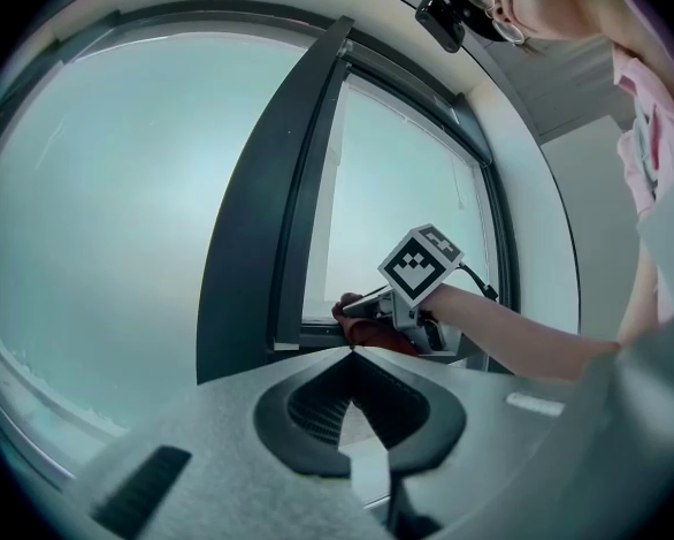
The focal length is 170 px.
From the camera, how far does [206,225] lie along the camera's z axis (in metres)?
0.26

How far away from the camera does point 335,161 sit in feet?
1.22

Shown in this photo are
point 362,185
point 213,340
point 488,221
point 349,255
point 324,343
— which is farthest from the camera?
point 488,221

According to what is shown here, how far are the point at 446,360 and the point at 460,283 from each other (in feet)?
0.92

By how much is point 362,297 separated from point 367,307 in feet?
0.12

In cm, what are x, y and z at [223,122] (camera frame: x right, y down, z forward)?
(-25.2, -31.7, 27.0)

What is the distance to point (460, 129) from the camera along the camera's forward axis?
502mm

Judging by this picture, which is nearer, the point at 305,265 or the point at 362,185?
the point at 305,265

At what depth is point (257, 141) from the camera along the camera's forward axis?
0.643 feet

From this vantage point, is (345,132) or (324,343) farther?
(345,132)

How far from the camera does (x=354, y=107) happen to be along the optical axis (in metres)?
0.42

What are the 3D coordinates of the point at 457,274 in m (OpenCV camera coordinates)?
(0.387, 0.017, 0.490)

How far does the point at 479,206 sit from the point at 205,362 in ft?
3.35

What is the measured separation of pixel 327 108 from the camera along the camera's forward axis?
282 millimetres

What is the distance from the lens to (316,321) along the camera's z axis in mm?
283

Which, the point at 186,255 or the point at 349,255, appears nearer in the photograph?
the point at 186,255

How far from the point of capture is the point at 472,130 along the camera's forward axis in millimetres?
659

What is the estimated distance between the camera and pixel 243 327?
171 millimetres

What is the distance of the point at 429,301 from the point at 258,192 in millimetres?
243

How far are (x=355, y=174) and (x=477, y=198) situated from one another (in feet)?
2.25

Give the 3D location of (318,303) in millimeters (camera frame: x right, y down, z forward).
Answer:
(-35, 62, 320)

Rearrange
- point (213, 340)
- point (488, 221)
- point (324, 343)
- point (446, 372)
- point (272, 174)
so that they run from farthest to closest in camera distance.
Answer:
1. point (488, 221)
2. point (324, 343)
3. point (272, 174)
4. point (213, 340)
5. point (446, 372)

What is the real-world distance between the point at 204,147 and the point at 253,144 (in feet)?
0.59
